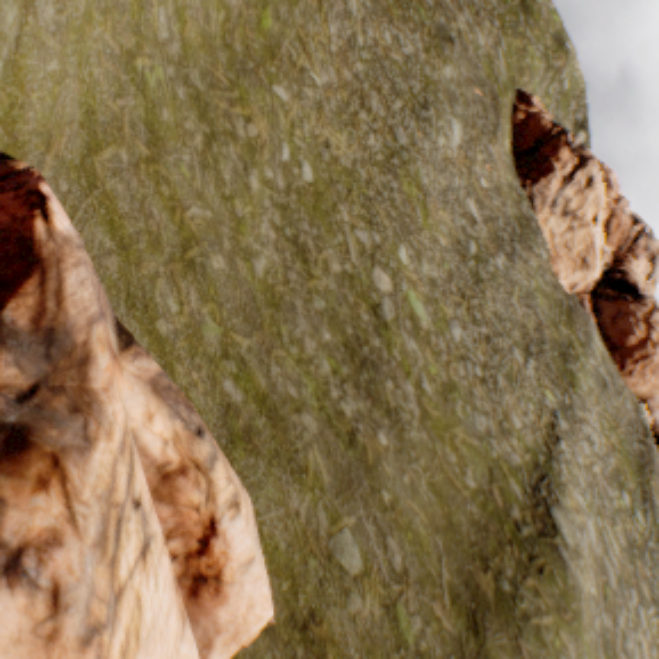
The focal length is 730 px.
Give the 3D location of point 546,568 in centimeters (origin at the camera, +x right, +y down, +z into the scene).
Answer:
(797, 889, 3111)

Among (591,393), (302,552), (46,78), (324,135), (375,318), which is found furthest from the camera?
(591,393)

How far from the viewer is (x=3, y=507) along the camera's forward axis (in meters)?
9.73

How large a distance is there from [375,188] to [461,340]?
331 inches

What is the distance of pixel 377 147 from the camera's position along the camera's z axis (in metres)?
35.9

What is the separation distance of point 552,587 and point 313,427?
519 inches

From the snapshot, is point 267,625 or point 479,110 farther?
point 479,110

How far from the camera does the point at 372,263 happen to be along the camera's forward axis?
31649 mm

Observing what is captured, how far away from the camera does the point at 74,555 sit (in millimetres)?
10086

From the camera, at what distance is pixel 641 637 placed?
40821 millimetres

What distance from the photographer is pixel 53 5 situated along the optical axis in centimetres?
1586

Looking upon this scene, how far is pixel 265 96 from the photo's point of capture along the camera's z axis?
92.1 feet

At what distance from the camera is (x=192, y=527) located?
1449 centimetres

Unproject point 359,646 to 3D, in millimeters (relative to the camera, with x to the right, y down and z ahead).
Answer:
(576, 7908, 20114)

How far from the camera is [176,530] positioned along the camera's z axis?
47.3 feet

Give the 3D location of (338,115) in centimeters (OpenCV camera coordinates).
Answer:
(38, -1012, 3373)

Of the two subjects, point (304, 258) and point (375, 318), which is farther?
point (375, 318)

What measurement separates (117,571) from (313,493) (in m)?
10.8

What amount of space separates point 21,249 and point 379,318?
65.6ft

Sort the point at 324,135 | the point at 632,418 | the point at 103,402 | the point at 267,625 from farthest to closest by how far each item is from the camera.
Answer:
the point at 632,418 > the point at 324,135 > the point at 267,625 > the point at 103,402

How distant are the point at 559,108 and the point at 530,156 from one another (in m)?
20.6

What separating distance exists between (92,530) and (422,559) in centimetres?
1597

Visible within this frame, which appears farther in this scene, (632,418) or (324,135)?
(632,418)
